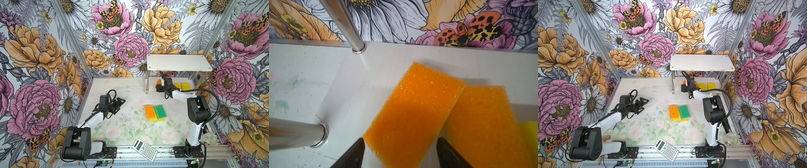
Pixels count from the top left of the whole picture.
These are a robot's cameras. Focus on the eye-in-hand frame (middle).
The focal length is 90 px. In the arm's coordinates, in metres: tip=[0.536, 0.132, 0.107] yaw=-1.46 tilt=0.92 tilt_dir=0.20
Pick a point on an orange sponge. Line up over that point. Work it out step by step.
Orange sponge: at (411, 110)
Going straight down, the gripper lands at: (404, 140)
Offset right in the image ~ 0.011 m
Offset up in the image ~ 0.029 m
Image right, in the arm's axes = (cos(yaw), sin(yaw)) = (cos(-1.46), sin(-1.46)) = (0.111, -0.994)
Image up, in the arm's axes = (-sin(yaw), cos(yaw)) = (0.994, 0.111)
Move = offset right * image right + offset up * image up = 0.011 * (0.111, -0.994) + 0.029 * (0.994, 0.111) = (0.030, -0.008) m
New position = tip + move = (0.536, 0.132) + (0.030, -0.008) = (0.566, 0.124) m
Length of the move = sqrt(0.030**2 + (-0.008)**2) = 0.031 m
Lined up before the move (within 0.02 m)? 0.031 >= 0.02, so no
